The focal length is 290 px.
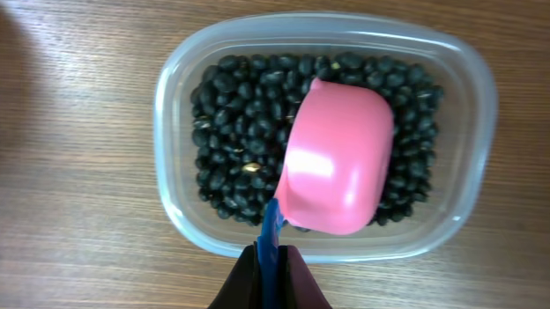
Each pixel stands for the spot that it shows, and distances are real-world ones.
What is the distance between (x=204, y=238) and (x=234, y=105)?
0.233 feet

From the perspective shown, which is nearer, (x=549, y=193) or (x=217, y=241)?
(x=217, y=241)

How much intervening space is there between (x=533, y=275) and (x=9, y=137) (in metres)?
0.435

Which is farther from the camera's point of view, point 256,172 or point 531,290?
point 531,290

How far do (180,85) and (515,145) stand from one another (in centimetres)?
24.4

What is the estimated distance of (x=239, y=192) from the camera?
159mm

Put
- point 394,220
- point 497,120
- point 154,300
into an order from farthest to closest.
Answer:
1. point 154,300
2. point 497,120
3. point 394,220

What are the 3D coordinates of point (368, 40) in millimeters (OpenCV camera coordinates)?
(43, -52, 131)

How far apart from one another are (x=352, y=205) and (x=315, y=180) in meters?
0.021

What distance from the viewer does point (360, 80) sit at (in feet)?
0.492

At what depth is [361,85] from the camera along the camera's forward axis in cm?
15.1

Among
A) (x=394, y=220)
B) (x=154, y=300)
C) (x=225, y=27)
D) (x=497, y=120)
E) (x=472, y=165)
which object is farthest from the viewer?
(x=154, y=300)

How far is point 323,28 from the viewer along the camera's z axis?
12.5cm

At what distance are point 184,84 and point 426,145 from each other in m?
0.133

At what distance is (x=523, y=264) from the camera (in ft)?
0.806

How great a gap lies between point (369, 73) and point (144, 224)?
0.196 metres

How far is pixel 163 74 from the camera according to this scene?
0.123 meters

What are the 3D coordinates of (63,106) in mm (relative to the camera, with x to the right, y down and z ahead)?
(-150, -34, 198)

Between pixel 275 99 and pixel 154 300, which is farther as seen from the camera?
pixel 154 300

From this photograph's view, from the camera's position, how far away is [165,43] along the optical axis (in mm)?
190

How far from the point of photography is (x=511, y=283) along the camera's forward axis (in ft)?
0.822

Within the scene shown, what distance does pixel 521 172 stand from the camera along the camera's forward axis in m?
0.223

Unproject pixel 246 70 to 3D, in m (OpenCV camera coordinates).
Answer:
(-0.015, -0.044, 0.150)
